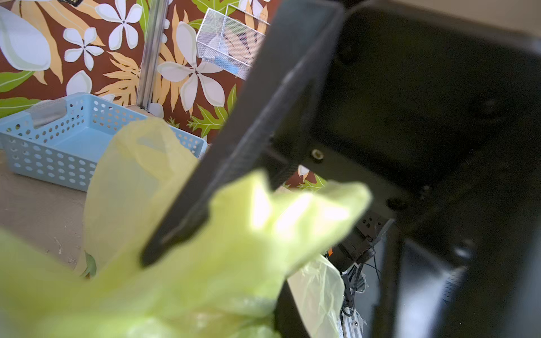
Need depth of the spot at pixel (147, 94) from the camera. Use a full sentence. The z-distance from the camera to the spot at pixel (147, 94) is 70.6 centimetres.
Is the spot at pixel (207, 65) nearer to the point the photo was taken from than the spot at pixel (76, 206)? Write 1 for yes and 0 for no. 0
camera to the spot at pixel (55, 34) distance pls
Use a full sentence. The depth of the spot at pixel (55, 34) is 39.1 centimetres.
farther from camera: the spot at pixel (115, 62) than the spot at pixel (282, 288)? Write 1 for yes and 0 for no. 1
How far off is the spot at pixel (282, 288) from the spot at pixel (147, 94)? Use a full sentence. Between the spot at pixel (147, 94) and the spot at pixel (282, 288), the distance is 83.7 centimetres.
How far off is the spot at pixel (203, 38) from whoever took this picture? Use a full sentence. Measured from the camera, the spot at pixel (203, 38) is 51.9 centimetres away.
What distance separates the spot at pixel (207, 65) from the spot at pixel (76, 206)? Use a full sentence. The estimated distance from the spot at pixel (76, 206) to the spot at pixel (207, 65) is 52.0 centimetres.
